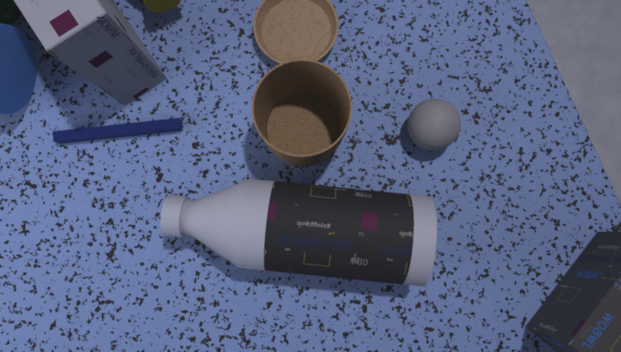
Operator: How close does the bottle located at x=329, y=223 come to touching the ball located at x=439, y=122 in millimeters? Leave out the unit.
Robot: 38
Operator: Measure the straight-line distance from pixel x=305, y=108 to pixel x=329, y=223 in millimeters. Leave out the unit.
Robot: 114
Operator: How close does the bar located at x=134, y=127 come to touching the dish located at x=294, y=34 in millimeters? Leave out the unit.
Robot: 86
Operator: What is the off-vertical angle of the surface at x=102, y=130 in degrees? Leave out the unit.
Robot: 90
